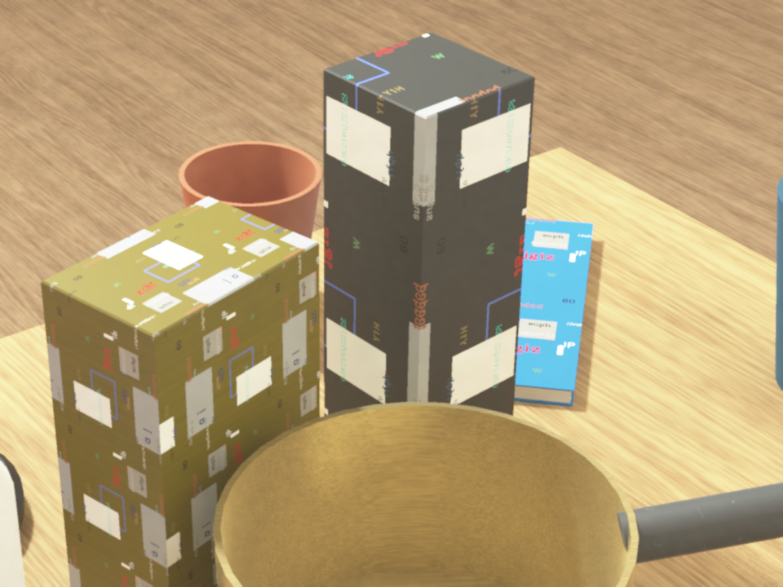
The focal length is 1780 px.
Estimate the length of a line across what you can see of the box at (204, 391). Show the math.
Actual span ≈ 12.0 cm
Endpoints: (51, 391), (319, 391)
Span in pixels = 319 − 51 = 268 px
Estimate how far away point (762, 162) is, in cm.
329.4
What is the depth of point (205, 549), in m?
0.771
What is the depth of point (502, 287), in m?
0.843
